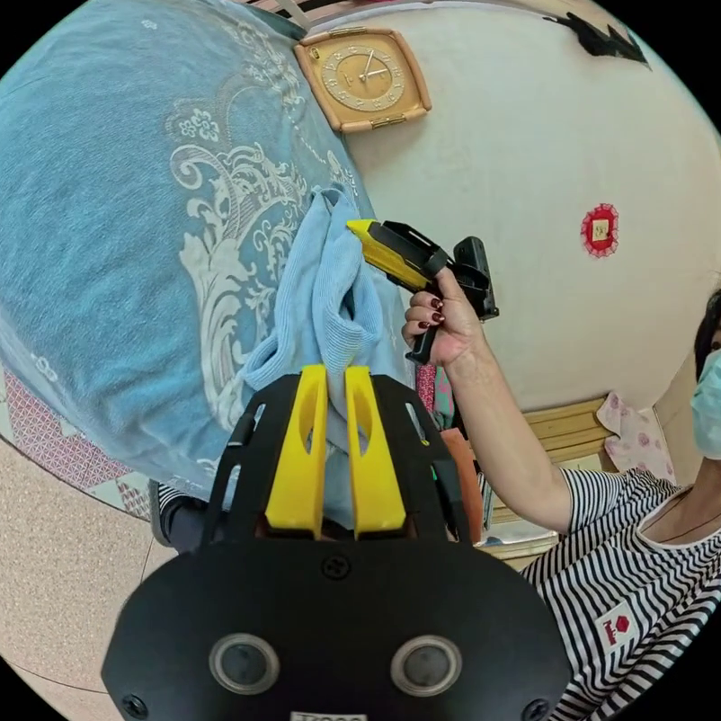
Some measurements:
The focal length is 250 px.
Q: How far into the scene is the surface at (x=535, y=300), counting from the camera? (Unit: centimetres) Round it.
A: 123 centimetres
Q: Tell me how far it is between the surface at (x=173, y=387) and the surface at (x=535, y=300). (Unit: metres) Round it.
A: 1.61 metres
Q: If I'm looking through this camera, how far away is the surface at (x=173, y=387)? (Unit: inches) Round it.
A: 5 inches
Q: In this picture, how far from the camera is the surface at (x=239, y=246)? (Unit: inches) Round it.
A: 8 inches
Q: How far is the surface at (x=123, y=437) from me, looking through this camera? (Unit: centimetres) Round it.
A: 13 centimetres
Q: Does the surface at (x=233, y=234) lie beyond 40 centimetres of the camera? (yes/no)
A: no
